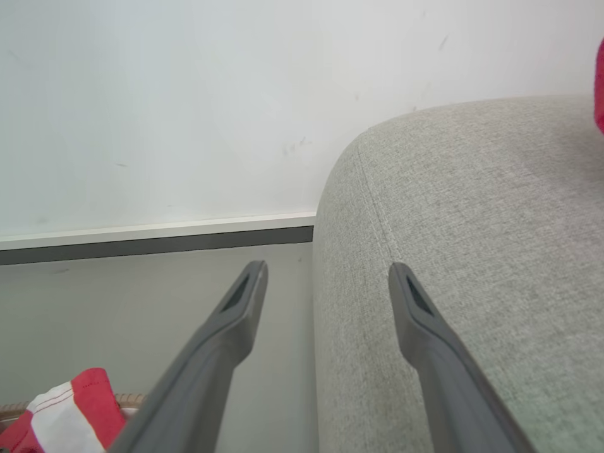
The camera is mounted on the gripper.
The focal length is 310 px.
Operator: Which of the two, the point at (572,398) or the seat at (528,252), is further from the camera?
Robot: That's the seat at (528,252).
Operator: 30cm — is the point at (101,362) closer than that to the camera?
Robot: no
Operator: What's the distance to the point at (516,125) from the camera position? No need to be exact.
Robot: I'd estimate 18cm.
Operator: Let me check the distance from the point at (72,62) to the seat at (528,252). No need to be exact.
Robot: I'd say 58cm.
Operator: what depth is the point at (151,282) at
No need to be exact.
Robot: Its depth is about 59cm.
Operator: Please compute the straight-line distance between the point at (101,362) and the point at (12,30). No need to be exact.
Robot: Roughly 47cm.
Operator: what's the real distance the point at (151,282) to the point at (516,125)
No need to be exact.
Robot: They're about 61cm apart.
